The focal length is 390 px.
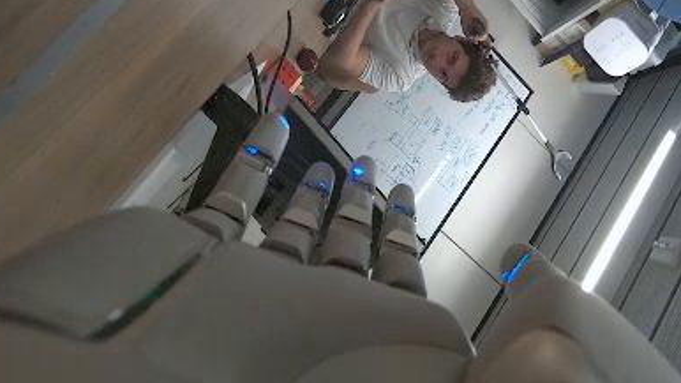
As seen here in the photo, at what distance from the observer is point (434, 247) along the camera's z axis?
7.518ft

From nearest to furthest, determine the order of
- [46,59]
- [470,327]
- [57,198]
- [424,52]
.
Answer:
[46,59] < [57,198] < [424,52] < [470,327]

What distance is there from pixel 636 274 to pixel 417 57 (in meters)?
1.32

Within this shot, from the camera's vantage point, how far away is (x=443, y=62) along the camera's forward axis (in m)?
1.29

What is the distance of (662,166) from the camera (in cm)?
158.6

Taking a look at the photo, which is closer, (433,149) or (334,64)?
(334,64)

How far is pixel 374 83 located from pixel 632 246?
1.38 metres

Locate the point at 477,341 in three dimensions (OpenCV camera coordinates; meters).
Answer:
(0.840, 0.841, 2.283)

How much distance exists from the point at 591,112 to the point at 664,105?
45.9cm

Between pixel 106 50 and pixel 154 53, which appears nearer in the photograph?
pixel 106 50

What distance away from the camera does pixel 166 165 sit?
0.56m

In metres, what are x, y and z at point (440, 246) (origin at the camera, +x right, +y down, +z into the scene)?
(0.614, 0.304, 2.293)

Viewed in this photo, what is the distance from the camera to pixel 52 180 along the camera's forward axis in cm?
35.8

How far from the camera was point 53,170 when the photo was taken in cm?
34.7

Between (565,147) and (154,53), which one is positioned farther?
(565,147)

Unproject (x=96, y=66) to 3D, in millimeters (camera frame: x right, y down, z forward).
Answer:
(-153, -76, 290)

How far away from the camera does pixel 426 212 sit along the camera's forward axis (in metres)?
2.01

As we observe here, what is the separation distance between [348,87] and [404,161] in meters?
0.51

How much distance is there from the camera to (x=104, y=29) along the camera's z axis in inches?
10.62

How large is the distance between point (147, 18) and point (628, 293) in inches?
76.66

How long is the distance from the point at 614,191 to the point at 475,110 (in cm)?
89.4

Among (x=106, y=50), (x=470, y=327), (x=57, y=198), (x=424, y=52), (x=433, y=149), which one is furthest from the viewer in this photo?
(x=470, y=327)

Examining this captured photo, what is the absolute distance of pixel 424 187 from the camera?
6.588 feet
